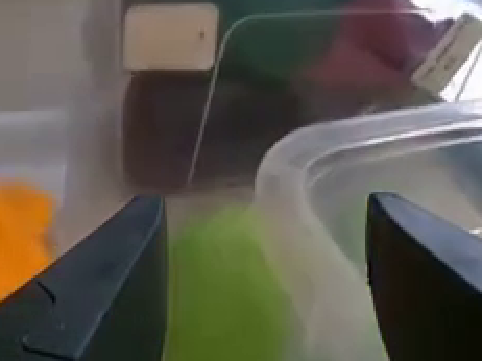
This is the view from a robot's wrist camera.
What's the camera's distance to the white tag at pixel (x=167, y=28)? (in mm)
329 millimetres from the camera.

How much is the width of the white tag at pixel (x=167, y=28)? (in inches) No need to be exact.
About 2 inches, judging by the image.

